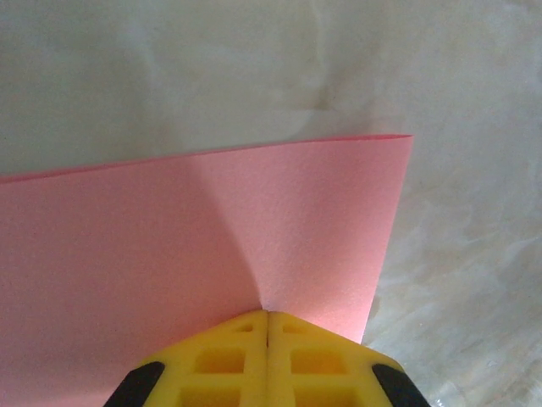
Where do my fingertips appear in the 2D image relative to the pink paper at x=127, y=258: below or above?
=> below
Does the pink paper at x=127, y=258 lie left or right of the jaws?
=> left
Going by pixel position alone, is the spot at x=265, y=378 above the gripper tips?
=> no
